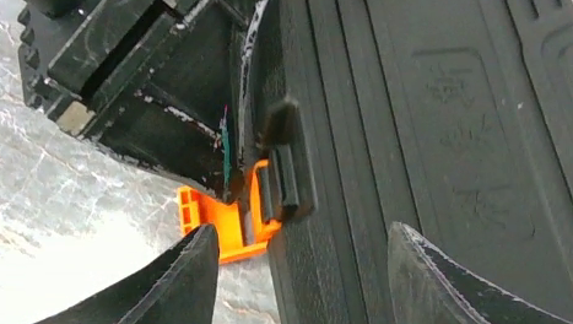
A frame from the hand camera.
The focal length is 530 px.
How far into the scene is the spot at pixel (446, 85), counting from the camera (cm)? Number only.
20.4
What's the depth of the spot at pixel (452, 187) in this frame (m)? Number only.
0.188
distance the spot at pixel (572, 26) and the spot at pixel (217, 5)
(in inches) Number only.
6.0
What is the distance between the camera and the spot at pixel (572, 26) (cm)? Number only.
21.9
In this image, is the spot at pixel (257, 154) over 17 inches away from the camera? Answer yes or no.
no
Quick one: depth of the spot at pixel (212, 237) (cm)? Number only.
13.8
